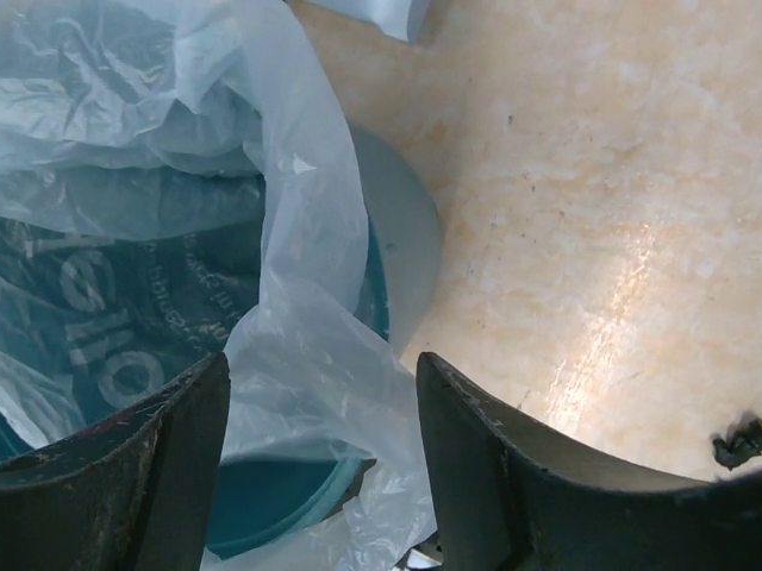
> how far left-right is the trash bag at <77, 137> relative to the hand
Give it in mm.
107 mm to the left
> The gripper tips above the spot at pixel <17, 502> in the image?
yes
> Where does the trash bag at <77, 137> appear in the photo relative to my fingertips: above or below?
above
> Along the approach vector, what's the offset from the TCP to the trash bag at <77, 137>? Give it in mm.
around 112 mm
